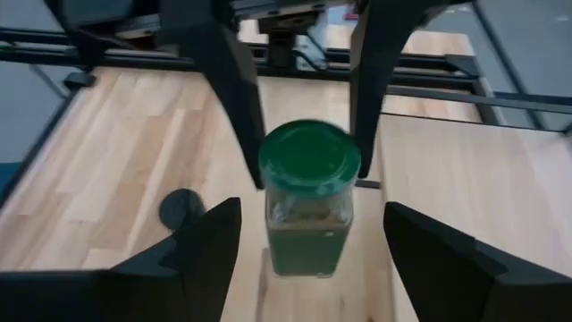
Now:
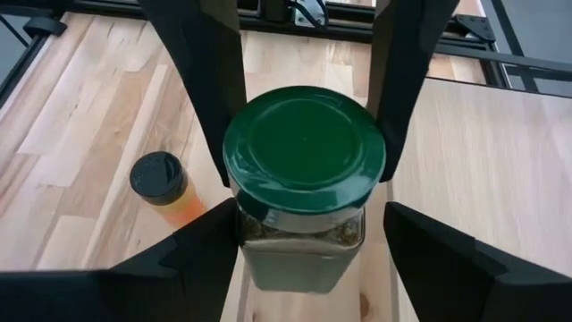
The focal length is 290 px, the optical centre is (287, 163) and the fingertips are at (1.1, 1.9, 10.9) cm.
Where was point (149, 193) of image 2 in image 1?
[174, 226]
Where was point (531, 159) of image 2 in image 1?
[511, 185]
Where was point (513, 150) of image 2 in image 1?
[495, 178]
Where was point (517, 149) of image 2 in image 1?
[498, 177]
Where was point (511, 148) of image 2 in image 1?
[492, 174]
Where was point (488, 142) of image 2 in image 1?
[472, 171]
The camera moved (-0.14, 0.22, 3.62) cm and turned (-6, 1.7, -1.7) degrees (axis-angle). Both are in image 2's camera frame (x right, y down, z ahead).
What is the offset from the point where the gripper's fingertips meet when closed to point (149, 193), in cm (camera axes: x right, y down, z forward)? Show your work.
In image 1: (174, 226)
Lens distortion: small
Corrected for the turn = (174, 226) rotated by (6, -1.7, 1.7) degrees = (165, 192)
Shift in x = 165 − 149 = 16 px
Pixels from centre = 165 − 287 = -122 px
Depth = (focal length × move right − pixels from centre × move ahead) ÷ shift = (290 × (-0.14) − (-122) × 3.62) ÷ 16 = (-40.6 − (-441.64)) ÷ 16 = 401.04 ÷ 16 = 25.1 cm
Right of the camera = (x − centre x) × depth ÷ focal length = (149 − 287) × 25.1 ÷ 290 = -11.9 cm
Down from the camera = (y − centre y) × depth ÷ focal length = (193 − 163) × 25.1 ÷ 290 = 2.6 cm
Offset = (right, down, depth) − fingertips = (-11.9, 2.6, 25.1) − (1.1, 1.9, 10.9) = (-13.0, 0.7, 14.2) cm
Would the fingertips close on that exact spot? no
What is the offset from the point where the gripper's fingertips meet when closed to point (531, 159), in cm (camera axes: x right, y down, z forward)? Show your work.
In image 1: (511, 185)
Lens distortion: small
Corrected for the turn = (511, 185) rotated by (6, -1.7, 1.7) degrees = (497, 161)
Shift in x = 497 − 531 = -34 px
Pixels from centre = 497 − 287 = 210 px
Depth = (focal length × move right − pixels from centre × move ahead) ÷ shift = (290 × (-0.14) − 210 × 3.62) ÷ (-34) = (-40.6 − 760.2) ÷ (-34) = -800.8 ÷ (-34) = 23.6 cm
Right of the camera ≈ 20.1 cm
Down from the camera ≈ -0.3 cm
Offset = (right, down, depth) − fingertips = (20.1, -0.3, 23.6) − (1.1, 1.9, 10.9) = (19.0, -2.2, 12.7) cm
Would the fingertips close on that exact spot? no
